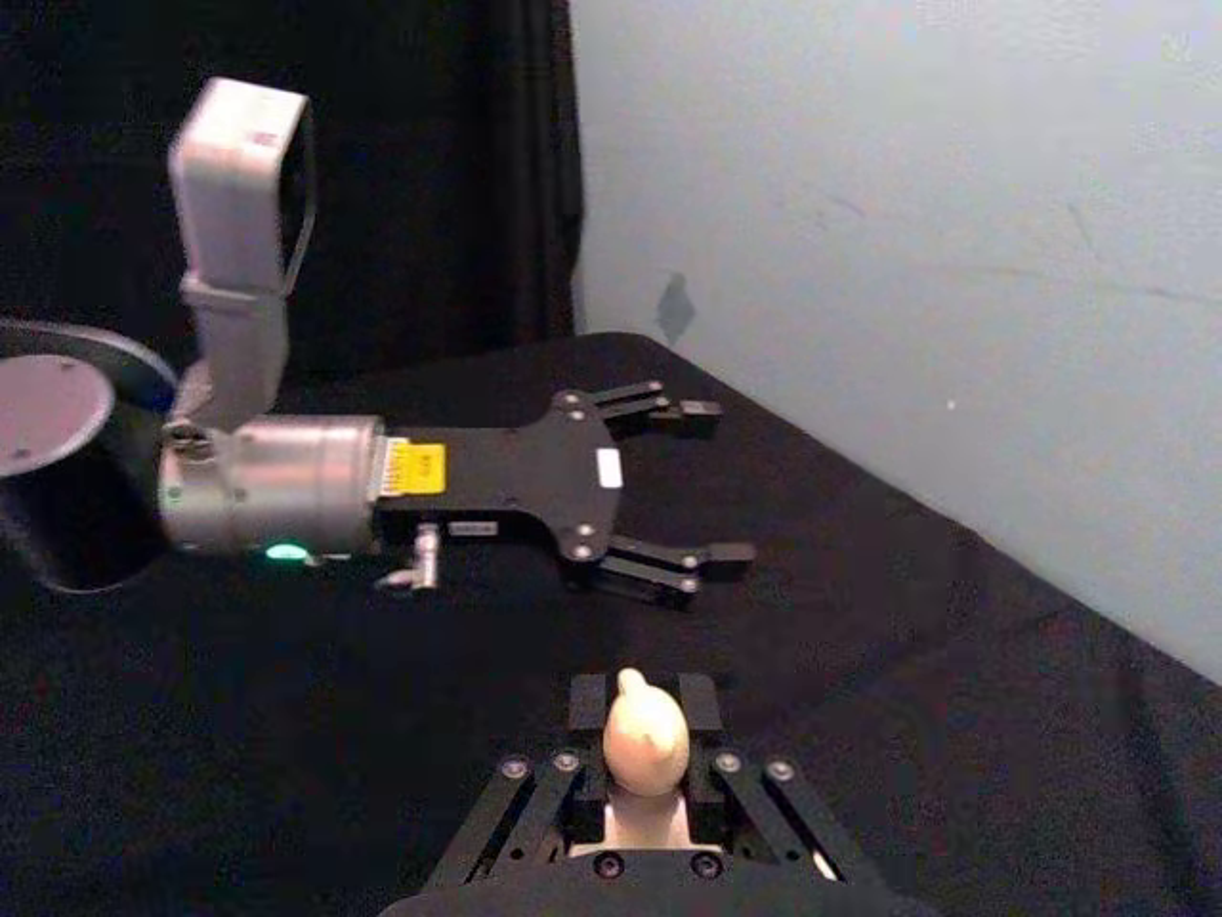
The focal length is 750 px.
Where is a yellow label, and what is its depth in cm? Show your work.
Position in the image: (413, 463)
Endpoints: (386, 468), (445, 468)
Span in pixels = 445 − 386 = 59 px
True span ≈ 2.3 cm
Distance from the camera = focal length × true span ÷ span in pixels = 750 × 2.3 ÷ 59 = 29.2 cm
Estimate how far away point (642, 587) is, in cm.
28.8
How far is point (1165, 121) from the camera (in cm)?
34.5
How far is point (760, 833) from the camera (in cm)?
11.7
